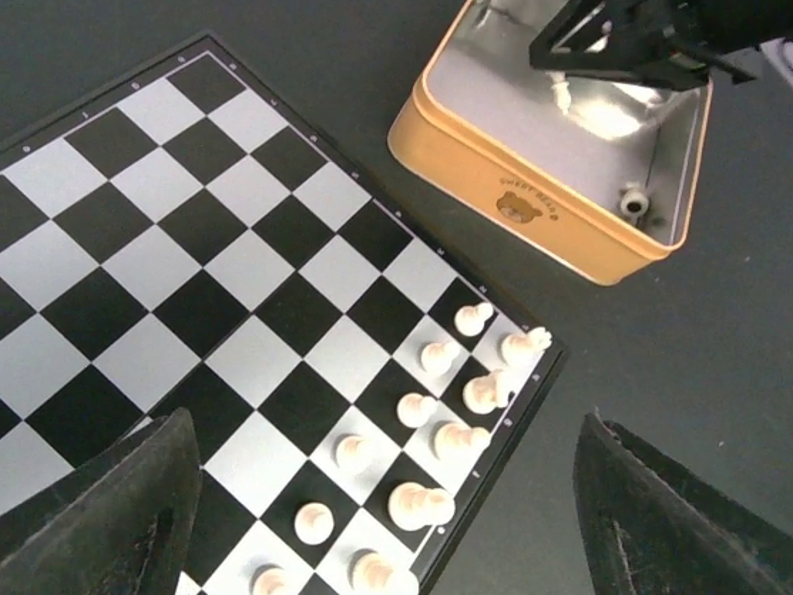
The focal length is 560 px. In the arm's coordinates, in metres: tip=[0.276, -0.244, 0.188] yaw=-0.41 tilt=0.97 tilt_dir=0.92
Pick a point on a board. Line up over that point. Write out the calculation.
Board: pixel (170, 246)
Where the gripper would land: (262, 507)
Error right in the image ≈ -0.056 m
Error up in the image ≈ 0.112 m
Image right, in the arm's axes = (cos(yaw), sin(yaw)) = (cos(-0.41), sin(-0.41)) = (0.917, -0.399)
Image up, in the arm's axes = (-sin(yaw), cos(yaw)) = (0.399, 0.917)
Move = error right * image right + error up * image up = -0.056 * (0.917, -0.399) + 0.112 * (0.399, 0.917) = (-0.007, 0.125) m
New position = tip + move = (0.276, -0.244) + (-0.007, 0.125) = (0.269, -0.119) m
Length of the move = sqrt((-0.007)^2 + 0.125^2) = 0.125 m
Lined up before the move (within 0.02 m)? 0.125 >= 0.02, so no
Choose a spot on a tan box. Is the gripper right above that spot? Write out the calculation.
Tan box: pixel (551, 154)
Where the gripper would land: (262, 507)
Error right in the image ≈ 0.176 m
Error up in the image ≈ 0.233 m
Image right, in the arm's axes = (cos(yaw), sin(yaw)) = (cos(-0.41), sin(-0.41)) = (0.917, -0.399)
Image up, in the arm's axes = (-sin(yaw), cos(yaw)) = (0.399, 0.917)
Move = error right * image right + error up * image up = 0.176 * (0.917, -0.399) + 0.233 * (0.399, 0.917) = (0.254, 0.143) m
New position = tip + move = (0.276, -0.244) + (0.254, 0.143) = (0.530, -0.101) m
Length of the move = sqrt(0.254^2 + 0.143^2) = 0.291 m
Lined up (within 0.02 m)? 0.291 >= 0.02, so no
